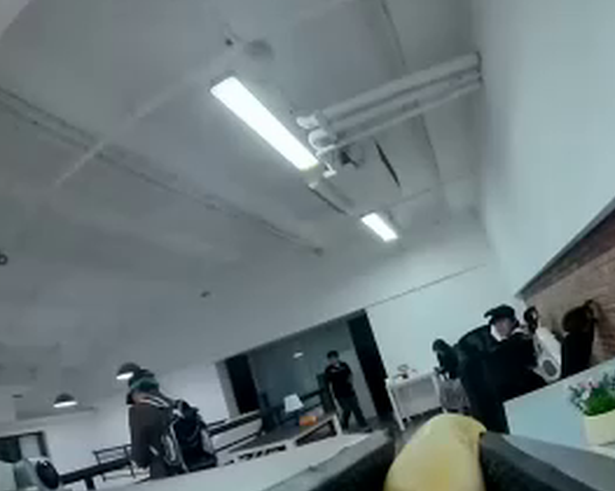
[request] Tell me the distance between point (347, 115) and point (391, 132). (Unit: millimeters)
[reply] 1059 mm.
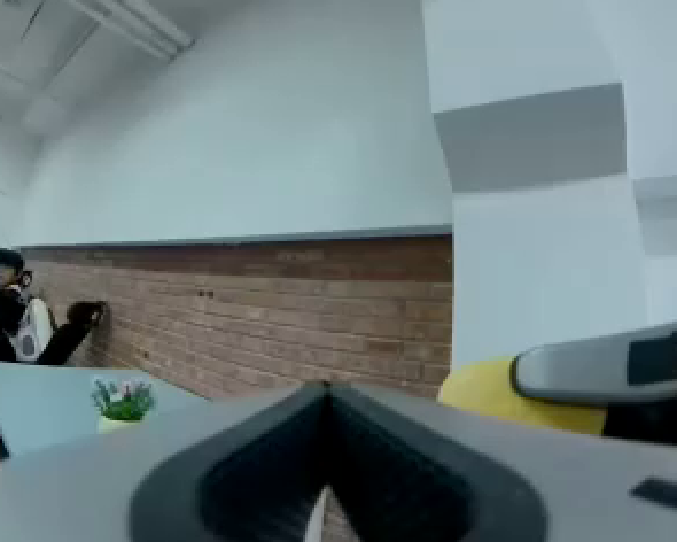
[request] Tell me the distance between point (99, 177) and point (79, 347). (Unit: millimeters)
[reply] 1243 mm.
